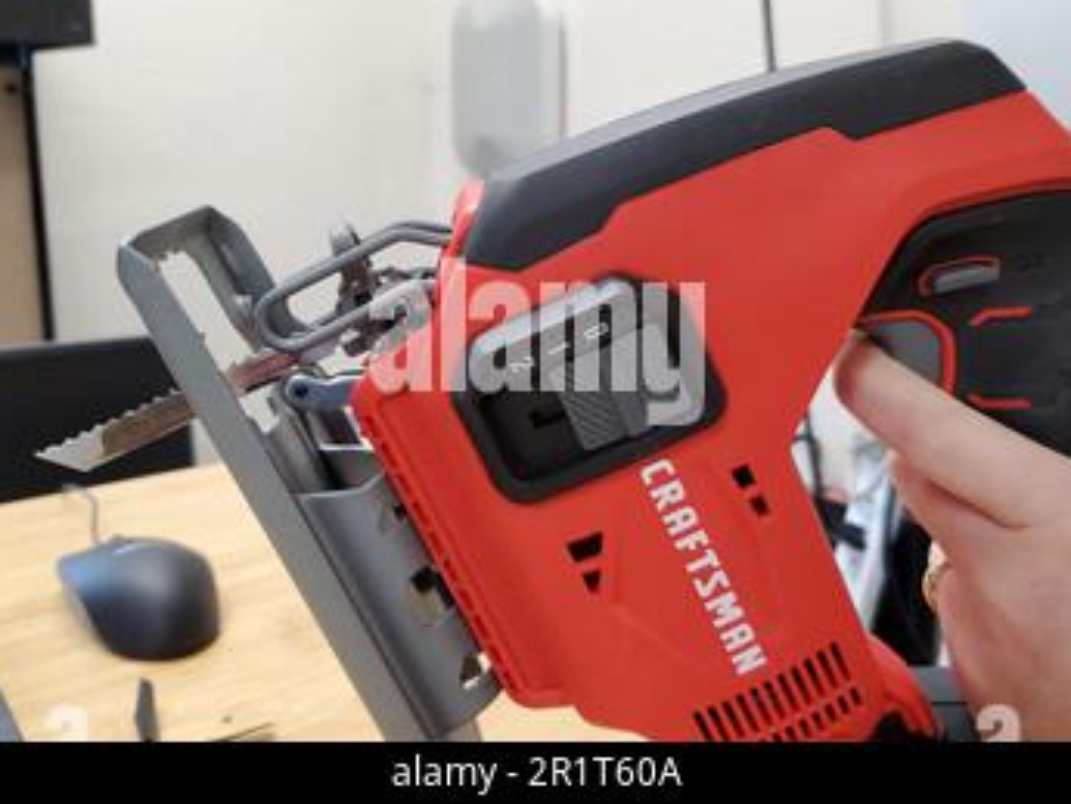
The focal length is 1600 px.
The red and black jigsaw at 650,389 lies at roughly 38.3 centimeters from the camera.
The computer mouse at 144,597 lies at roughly 54.4 centimeters from the camera.
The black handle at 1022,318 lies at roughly 40.0 centimeters from the camera.
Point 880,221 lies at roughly 38.2 centimeters from the camera.
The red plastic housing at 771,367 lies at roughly 38.9 centimeters from the camera.
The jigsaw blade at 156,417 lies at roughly 39.8 centimeters from the camera.
